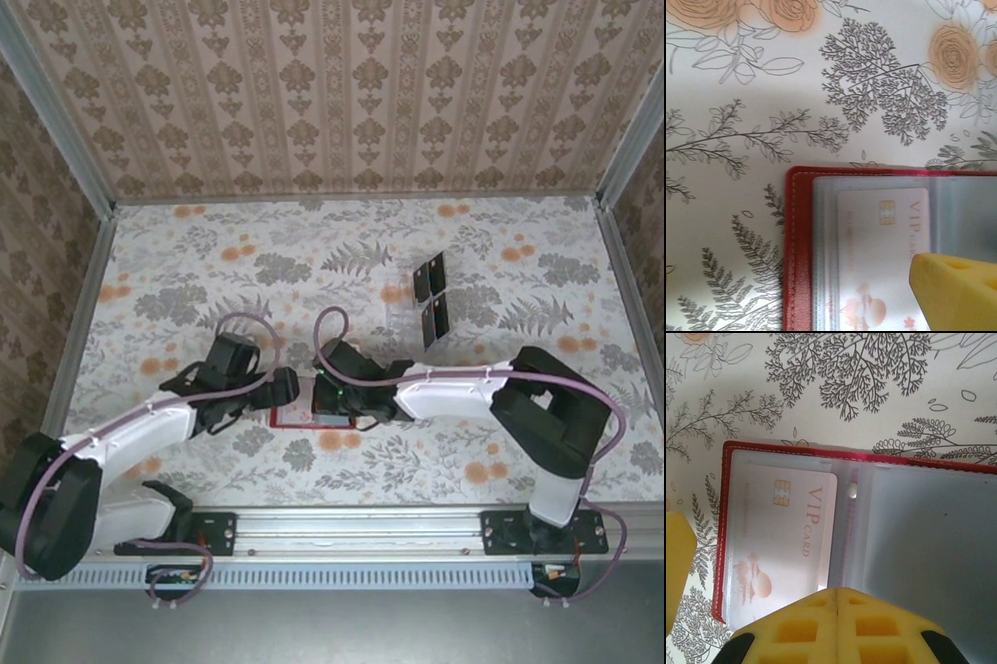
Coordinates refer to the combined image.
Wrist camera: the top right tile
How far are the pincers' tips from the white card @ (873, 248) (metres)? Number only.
0.053

